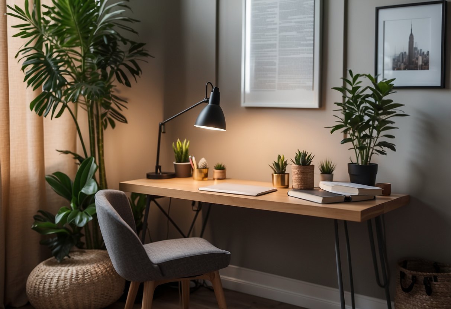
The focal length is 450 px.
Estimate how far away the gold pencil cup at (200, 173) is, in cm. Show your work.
Opposite edges: (192, 174), (208, 174)
Actual size: about 9.4 cm
Apparent size = 208 - 192 = 16 px
Depth = focal length * actual size / apparent size = 450 * 9.4 / 16 = 264.4 cm
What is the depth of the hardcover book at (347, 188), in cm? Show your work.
Opposite edges: (319, 185), (382, 191)
Actual size: about 28.6 cm
Apparent size = sqrt((382 - 319)^2 + (191 - 185)^2) = 63 px
Depth = focal length * actual size / apparent size = 450 * 28.6 / 63 = 204.3 cm
